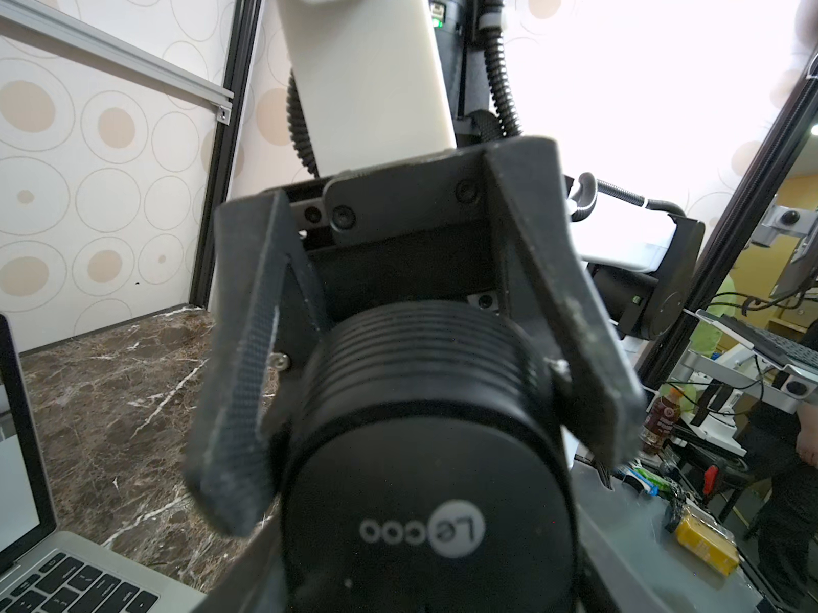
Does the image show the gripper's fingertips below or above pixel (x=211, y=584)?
The gripper's fingertips appear above pixel (x=211, y=584) in the image.
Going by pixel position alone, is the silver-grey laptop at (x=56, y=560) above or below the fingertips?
In the photo, the silver-grey laptop at (x=56, y=560) is below the fingertips.
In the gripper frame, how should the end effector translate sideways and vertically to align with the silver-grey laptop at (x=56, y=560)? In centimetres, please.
Shift 33.3cm to the left and 24.0cm down.
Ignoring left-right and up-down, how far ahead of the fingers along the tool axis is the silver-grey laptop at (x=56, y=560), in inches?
I'd say 4.5in.
